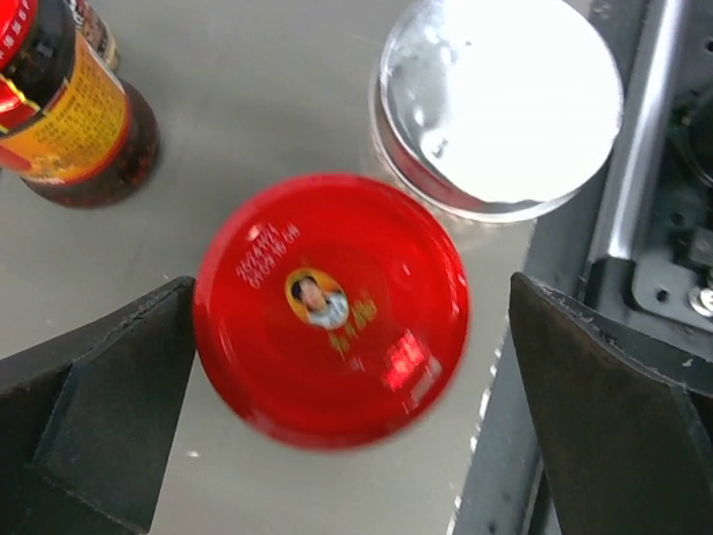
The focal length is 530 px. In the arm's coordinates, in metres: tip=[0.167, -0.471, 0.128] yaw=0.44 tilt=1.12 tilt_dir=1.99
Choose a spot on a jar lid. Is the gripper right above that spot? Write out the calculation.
Jar lid: pixel (332, 293)
Where the gripper would land: (352, 289)
Error right in the image ~ -0.006 m
Error up in the image ~ -0.005 m
Image right, in the arm's axes = (cos(yaw), sin(yaw)) = (cos(0.44), sin(0.44)) = (0.905, 0.426)
Image up, in the arm's axes = (-sin(yaw), cos(yaw)) = (-0.426, 0.905)
Move = error right * image right + error up * image up = -0.006 * (0.905, 0.426) + (-0.005) * (-0.426, 0.905) = (-0.003, -0.007) m
New position = tip + move = (0.167, -0.471) + (-0.003, -0.007) = (0.164, -0.478) m
Distance to move = sqrt((-0.003)**2 + (-0.007)**2) = 0.008 m
Lined up (within 0.02 m)? 0.008 < 0.02, so yes
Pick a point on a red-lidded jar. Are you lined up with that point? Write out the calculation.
Red-lidded jar: pixel (8, 83)
Where the gripper would land: (352, 289)
Error right in the image ~ -0.096 m
Error up in the image ~ 0.054 m
Image right, in the arm's axes = (cos(yaw), sin(yaw)) = (cos(0.44), sin(0.44)) = (0.905, 0.426)
Image up, in the arm's axes = (-sin(yaw), cos(yaw)) = (-0.426, 0.905)
Move = error right * image right + error up * image up = -0.096 * (0.905, 0.426) + 0.054 * (-0.426, 0.905) = (-0.110, 0.008) m
New position = tip + move = (0.167, -0.471) + (-0.110, 0.008) = (0.057, -0.463) m
Distance to move = sqrt((-0.110)**2 + 0.008**2) = 0.110 m
Lined up (within 0.02 m)? 0.110 >= 0.02, so no
